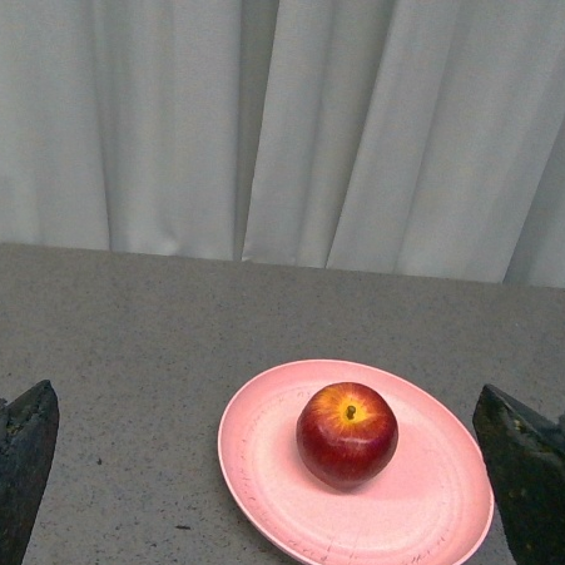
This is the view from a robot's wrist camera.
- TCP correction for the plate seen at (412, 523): 143 mm right; 272 mm down
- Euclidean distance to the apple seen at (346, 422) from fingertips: 306 mm
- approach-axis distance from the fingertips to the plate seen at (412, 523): 173 mm
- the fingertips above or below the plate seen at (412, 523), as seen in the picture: above
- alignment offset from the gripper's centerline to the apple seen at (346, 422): 91 mm right; 202 mm down
